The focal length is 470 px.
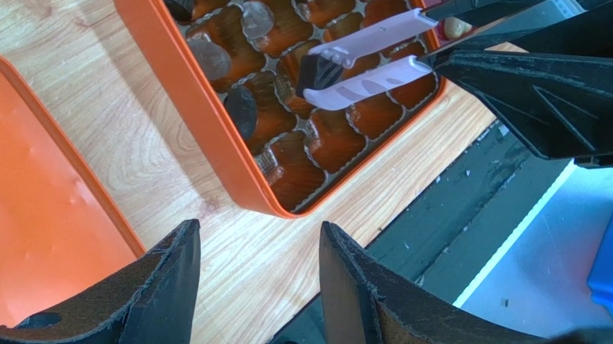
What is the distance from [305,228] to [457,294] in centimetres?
19.8

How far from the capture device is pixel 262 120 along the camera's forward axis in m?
0.318

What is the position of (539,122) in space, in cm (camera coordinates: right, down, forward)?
(10.8, -2.3, 22.8)

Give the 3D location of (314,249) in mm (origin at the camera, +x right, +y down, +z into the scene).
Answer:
(6, 62, 377)

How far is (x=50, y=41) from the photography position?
257 mm

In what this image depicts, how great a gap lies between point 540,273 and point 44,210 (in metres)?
0.529

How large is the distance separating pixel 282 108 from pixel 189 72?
7.0 cm

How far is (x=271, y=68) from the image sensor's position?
0.286 m

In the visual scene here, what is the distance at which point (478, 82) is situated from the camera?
20.7cm

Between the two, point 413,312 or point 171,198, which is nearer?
point 413,312

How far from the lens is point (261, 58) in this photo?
287 millimetres

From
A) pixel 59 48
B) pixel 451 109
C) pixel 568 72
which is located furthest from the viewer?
pixel 451 109

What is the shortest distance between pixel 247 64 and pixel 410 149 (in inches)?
7.80

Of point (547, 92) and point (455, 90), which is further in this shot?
point (455, 90)

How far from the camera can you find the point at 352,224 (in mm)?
399

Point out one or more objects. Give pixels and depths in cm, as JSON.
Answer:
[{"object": "orange box", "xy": [190, 76], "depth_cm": 25.8}]

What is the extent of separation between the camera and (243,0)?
11.53 inches

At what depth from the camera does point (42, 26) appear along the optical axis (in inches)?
10.01
